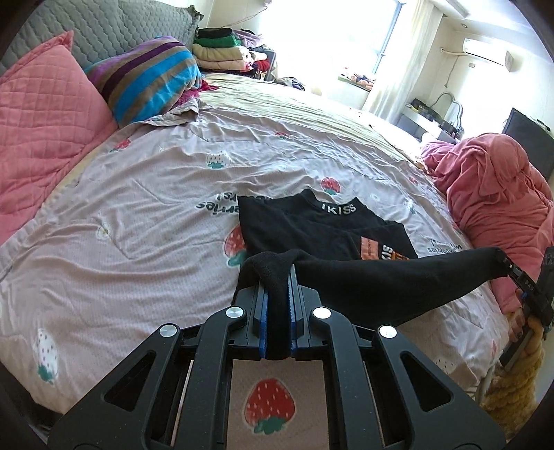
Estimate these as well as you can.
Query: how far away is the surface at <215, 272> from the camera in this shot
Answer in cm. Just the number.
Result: 28.3
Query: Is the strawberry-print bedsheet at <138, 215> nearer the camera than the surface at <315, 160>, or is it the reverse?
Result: strawberry-print bedsheet at <138, 215>
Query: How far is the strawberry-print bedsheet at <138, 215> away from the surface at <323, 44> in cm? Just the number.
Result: 297.3
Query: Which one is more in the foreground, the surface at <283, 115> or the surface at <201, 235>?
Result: surface at <201, 235>
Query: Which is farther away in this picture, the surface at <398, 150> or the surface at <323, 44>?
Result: surface at <323, 44>
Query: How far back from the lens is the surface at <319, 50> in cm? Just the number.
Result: 208.0
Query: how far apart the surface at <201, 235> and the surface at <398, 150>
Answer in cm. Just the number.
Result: 117.8
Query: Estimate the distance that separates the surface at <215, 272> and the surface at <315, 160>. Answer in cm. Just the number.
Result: 46.0
